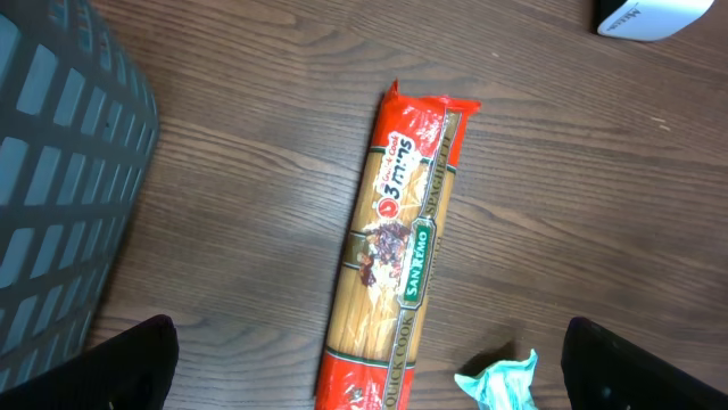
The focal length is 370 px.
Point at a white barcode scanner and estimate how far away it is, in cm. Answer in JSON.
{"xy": [643, 21], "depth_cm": 37.0}
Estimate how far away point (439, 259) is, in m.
0.362
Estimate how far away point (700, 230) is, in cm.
41.9
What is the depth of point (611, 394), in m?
0.073
